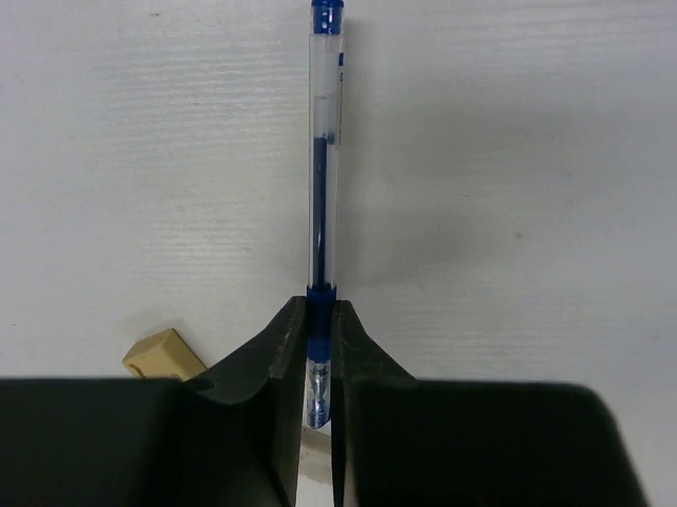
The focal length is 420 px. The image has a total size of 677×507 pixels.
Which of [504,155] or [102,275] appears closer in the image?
[504,155]

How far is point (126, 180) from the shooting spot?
0.141 m

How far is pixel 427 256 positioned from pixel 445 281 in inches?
0.52

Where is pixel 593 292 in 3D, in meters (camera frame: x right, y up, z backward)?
(0.098, -0.012, -0.155)

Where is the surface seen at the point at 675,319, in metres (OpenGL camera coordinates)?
(0.133, -0.023, -0.160)

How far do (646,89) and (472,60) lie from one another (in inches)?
2.10

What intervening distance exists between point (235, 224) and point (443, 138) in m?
0.076

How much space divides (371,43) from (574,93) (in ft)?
0.207

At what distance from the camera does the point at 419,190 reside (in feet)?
0.457

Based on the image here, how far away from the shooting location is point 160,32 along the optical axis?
0.119 metres

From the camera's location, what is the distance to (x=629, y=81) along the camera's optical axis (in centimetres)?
12.1

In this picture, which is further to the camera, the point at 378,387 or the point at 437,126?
the point at 437,126

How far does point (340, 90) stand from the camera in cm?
11.5

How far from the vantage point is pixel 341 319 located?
117 mm

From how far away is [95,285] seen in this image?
0.162 m

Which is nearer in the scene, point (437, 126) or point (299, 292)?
point (437, 126)

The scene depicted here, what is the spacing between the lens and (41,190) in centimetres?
14.4

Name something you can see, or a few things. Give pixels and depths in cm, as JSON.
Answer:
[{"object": "thin blue pen", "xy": [323, 158], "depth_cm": 11.9}, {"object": "beige eraser", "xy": [164, 356], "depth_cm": 16.4}]
